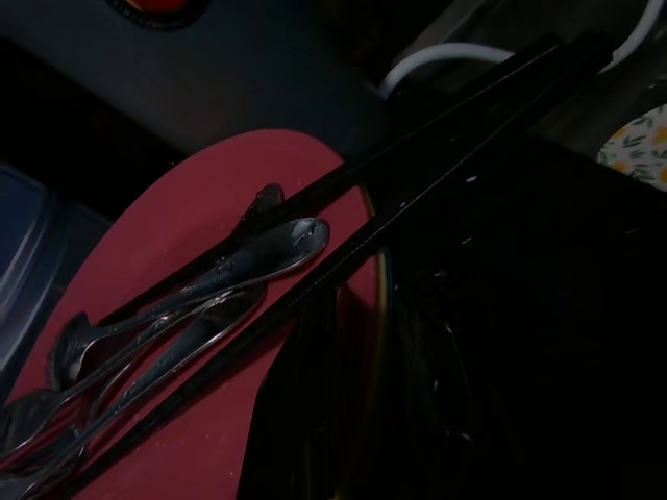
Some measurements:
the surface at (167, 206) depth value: 0.226 m.
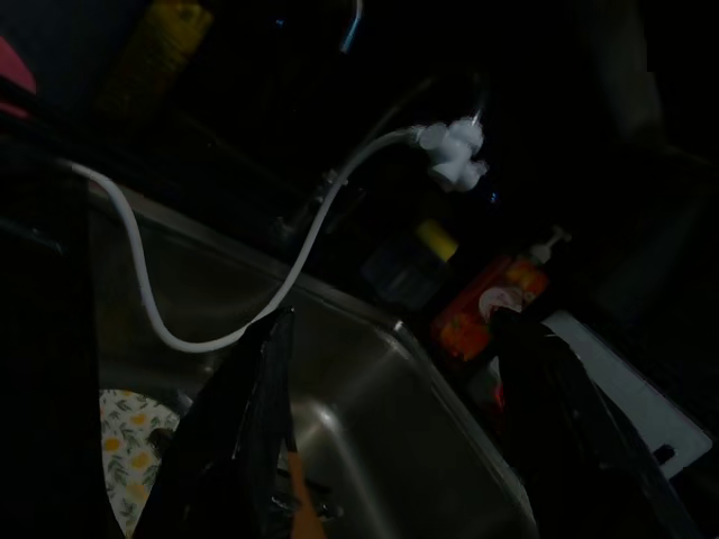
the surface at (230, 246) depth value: 0.514 m.
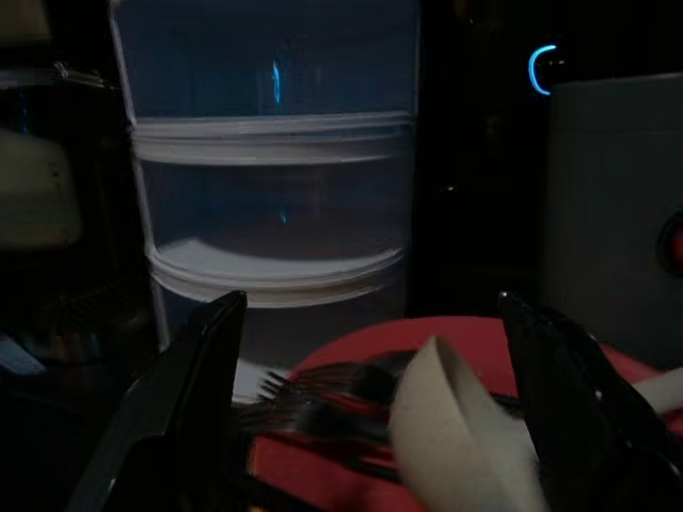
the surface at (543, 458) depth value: 0.081 m.
